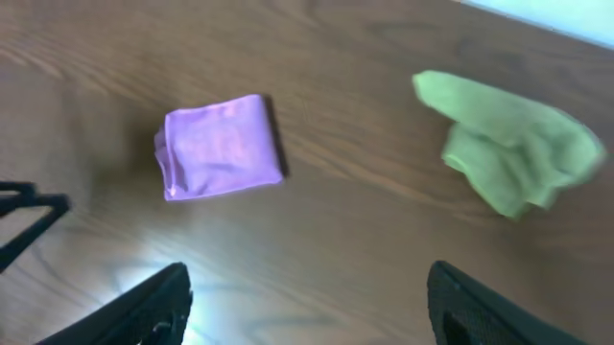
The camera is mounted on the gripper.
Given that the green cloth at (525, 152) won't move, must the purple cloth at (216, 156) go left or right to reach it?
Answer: right
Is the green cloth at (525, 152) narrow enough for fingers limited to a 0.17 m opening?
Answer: Yes.
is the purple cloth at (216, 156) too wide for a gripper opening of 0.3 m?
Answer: No.
